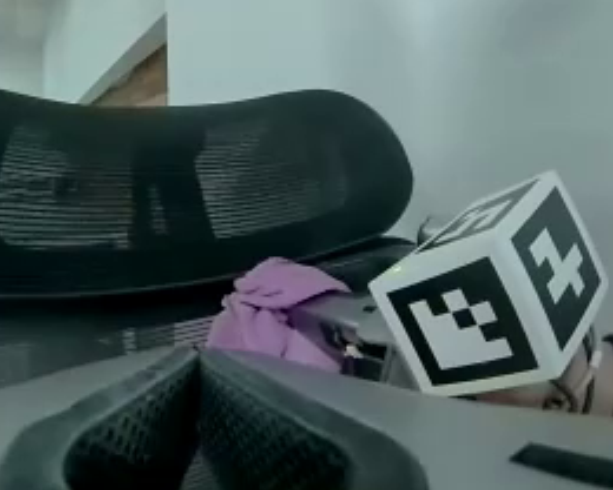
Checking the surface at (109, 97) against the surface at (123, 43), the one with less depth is the surface at (123, 43).
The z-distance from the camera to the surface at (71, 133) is 8 inches.
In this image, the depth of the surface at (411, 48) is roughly 17 inches.
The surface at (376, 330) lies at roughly 8 inches from the camera.
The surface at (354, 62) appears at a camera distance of 15 inches.
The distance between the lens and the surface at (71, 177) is 8 inches.
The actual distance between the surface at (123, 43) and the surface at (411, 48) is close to 40 inches.
